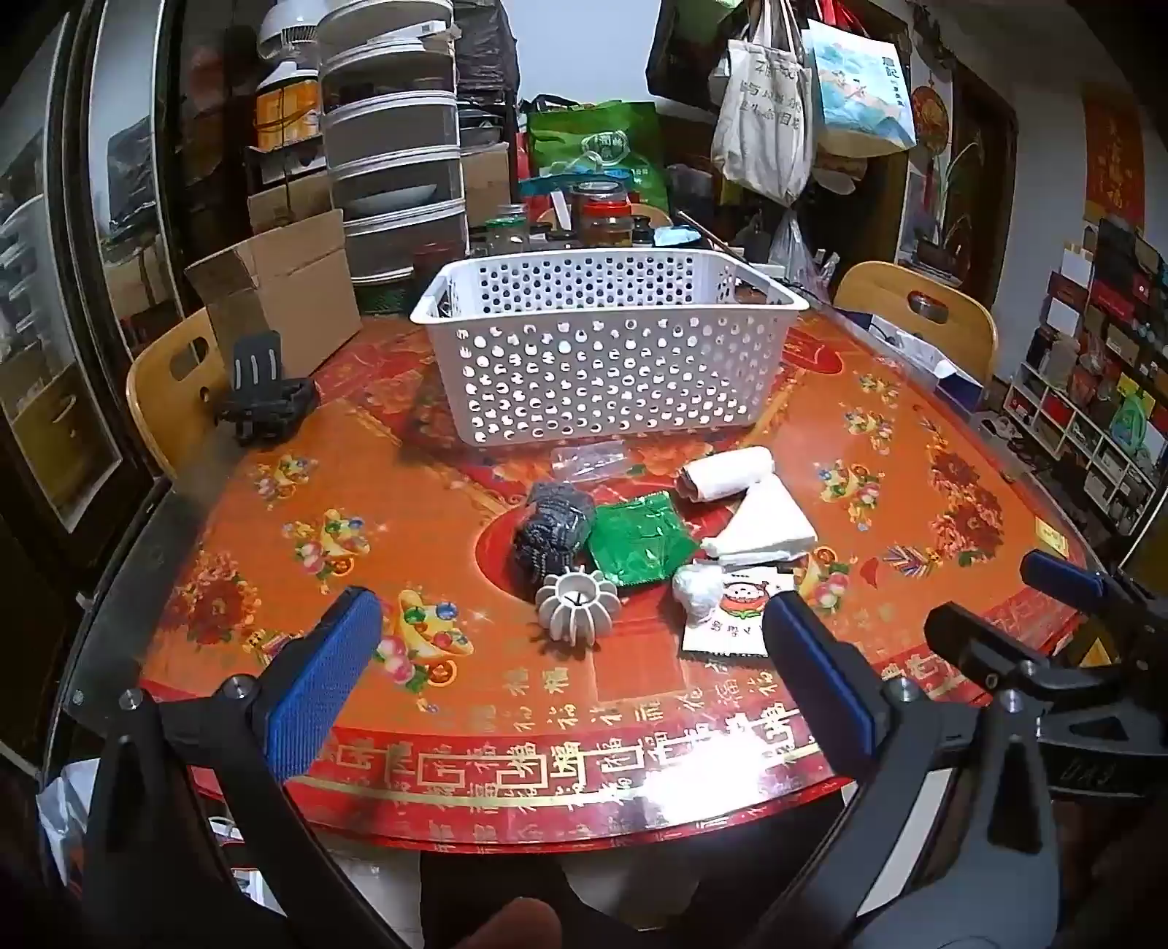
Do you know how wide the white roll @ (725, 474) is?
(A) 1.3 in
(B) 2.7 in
A
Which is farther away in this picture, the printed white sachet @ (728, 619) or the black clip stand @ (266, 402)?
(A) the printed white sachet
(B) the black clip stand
B
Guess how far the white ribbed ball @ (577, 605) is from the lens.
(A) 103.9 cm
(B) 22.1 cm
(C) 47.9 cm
B
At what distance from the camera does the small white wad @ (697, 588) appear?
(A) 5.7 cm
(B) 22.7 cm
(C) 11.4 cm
B
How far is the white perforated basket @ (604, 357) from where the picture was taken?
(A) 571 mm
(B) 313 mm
B
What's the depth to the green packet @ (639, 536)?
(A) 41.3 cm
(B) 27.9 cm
B
